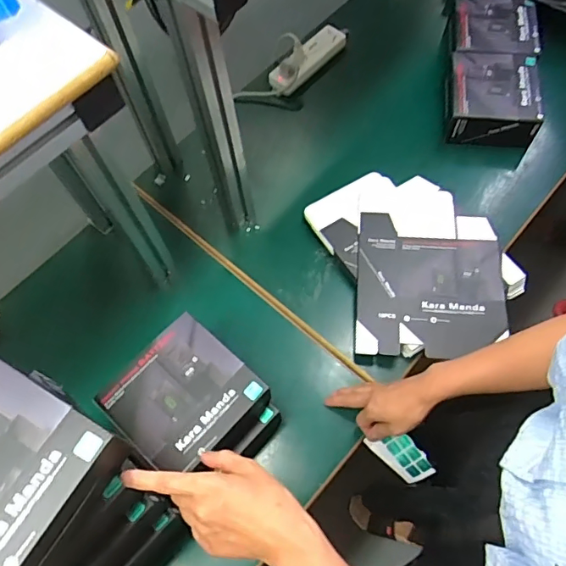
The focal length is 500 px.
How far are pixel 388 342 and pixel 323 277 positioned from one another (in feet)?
0.52

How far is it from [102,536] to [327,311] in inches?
17.56

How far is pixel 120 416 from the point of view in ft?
2.01

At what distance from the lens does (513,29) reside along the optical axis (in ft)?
3.03

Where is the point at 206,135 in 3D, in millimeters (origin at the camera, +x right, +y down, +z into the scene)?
(-105, -203, 689)

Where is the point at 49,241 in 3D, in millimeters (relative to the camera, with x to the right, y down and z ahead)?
(-545, -98, 1171)

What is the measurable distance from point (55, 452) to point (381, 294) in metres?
0.51

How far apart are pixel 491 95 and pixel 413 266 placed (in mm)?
343

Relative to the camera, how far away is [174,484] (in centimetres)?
44.1

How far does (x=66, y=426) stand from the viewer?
412mm

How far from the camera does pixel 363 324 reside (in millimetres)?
756

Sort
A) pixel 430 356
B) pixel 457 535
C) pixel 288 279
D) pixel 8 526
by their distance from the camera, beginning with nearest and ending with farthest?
pixel 8 526
pixel 457 535
pixel 430 356
pixel 288 279

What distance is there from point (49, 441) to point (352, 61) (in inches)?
36.64

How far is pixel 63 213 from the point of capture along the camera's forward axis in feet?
3.75

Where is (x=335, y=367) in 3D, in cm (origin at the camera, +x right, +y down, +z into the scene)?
(8.1, 13.1, 78.2)

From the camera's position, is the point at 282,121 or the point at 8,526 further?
the point at 282,121

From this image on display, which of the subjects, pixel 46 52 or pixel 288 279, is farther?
pixel 288 279

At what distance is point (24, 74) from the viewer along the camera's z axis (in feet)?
1.34

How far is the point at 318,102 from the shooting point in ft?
3.26

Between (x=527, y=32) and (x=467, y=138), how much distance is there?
23.0 cm

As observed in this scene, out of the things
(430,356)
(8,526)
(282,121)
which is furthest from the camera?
(282,121)

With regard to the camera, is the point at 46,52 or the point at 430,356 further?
the point at 430,356

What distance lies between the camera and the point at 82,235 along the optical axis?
0.88 metres
